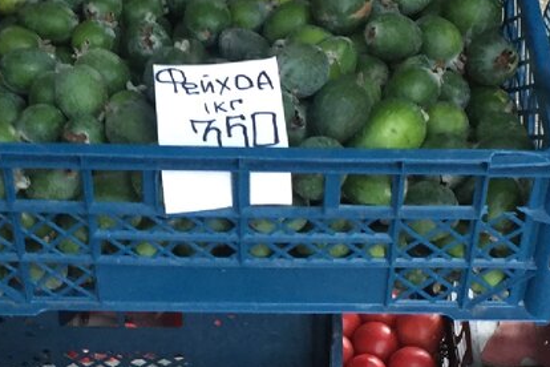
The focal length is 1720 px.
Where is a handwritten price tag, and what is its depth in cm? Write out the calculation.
Position in the image: (221, 125)
Edge pixels: (218, 208), (222, 65)
Apparent span = √((222 - 218)² + (208 - 65)²) = 143 px
True span ≈ 8.1 cm
Depth = focal length × true span / apparent span = 1720 × 8.1 / 143 = 97.4 cm
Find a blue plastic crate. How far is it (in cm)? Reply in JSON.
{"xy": [243, 234], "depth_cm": 96.6}
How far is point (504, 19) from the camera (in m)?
1.122
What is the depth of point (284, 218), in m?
0.963
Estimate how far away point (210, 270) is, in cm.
99.7
